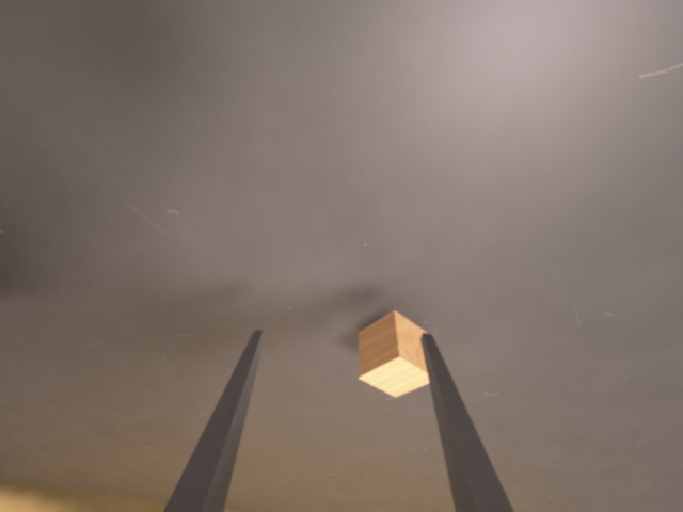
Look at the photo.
Question: I need to know which is nearer the camera, the point at <364, 481> or the cube at <392, 355>.
Answer: The cube at <392, 355>, by the look of it.

Question: I need to know which is nearer the camera, the point at <558, 424> or the point at <551, 169>.
Answer: The point at <551, 169>, by the look of it.

Question: I need to know which is nearer the camera, the point at <443, 315> or the point at <154, 131>.
Answer: The point at <154, 131>, by the look of it.

Question: I need to know which is nearer the camera, the point at <50, 142> or the point at <123, 473>.
Answer: The point at <50, 142>, by the look of it.

